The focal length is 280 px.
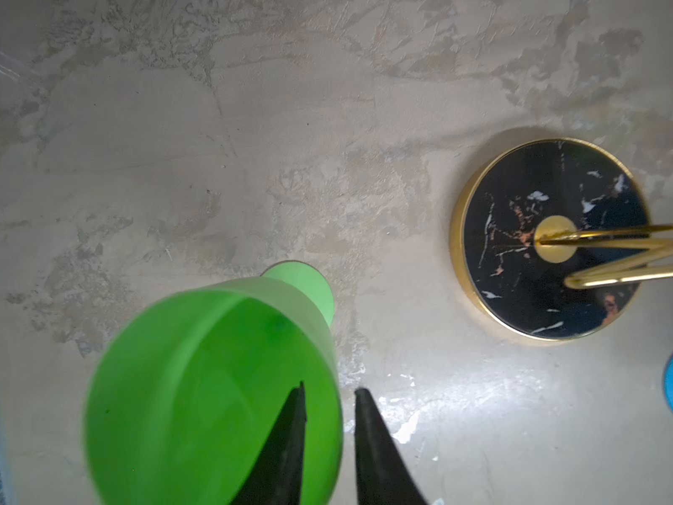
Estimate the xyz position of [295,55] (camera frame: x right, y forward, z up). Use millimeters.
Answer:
(-37, 248, 165)

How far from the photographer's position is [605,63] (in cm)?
25.0

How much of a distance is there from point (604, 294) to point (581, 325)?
0.030 m

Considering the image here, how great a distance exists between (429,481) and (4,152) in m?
0.476

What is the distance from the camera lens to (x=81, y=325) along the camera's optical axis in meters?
0.254

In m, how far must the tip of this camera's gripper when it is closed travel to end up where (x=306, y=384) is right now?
0.020

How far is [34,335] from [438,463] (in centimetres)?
38.3

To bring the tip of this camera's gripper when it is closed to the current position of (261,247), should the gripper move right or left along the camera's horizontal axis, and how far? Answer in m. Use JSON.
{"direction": "left", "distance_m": 0.065}

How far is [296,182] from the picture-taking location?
0.823ft

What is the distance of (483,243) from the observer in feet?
0.764

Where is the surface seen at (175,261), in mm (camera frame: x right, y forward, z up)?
(-146, 252, -7)

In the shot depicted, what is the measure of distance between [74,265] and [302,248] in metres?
0.208

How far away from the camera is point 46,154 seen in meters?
0.250

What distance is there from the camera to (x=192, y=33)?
0.247 meters

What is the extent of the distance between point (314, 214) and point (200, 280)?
4.60 inches

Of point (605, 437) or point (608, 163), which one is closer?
point (608, 163)

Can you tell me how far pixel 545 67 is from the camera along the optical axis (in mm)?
250

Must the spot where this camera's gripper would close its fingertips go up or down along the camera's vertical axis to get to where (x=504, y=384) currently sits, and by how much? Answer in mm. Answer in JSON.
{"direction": "down", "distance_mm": 60}

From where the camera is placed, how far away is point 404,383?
0.841 ft

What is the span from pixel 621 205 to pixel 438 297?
16.0 centimetres

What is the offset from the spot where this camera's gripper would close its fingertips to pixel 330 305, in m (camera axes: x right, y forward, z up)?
(-0.003, 0.157, 0.005)

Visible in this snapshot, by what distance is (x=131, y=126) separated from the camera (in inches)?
9.81

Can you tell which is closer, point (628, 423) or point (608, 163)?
point (608, 163)

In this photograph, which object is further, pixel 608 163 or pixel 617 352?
pixel 617 352

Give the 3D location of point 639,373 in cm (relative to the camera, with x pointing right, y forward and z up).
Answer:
(26.5, 25.8, -9.8)
